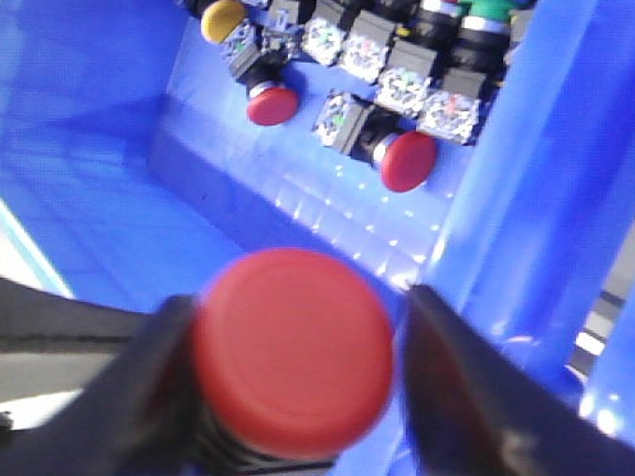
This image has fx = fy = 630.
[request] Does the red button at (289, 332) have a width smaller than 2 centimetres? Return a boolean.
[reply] false
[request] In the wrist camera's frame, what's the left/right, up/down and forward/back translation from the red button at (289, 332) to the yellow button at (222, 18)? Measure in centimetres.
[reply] 5.6 centimetres to the left, 13.9 centimetres up and 38.1 centimetres forward
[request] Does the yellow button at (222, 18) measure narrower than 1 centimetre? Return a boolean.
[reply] false
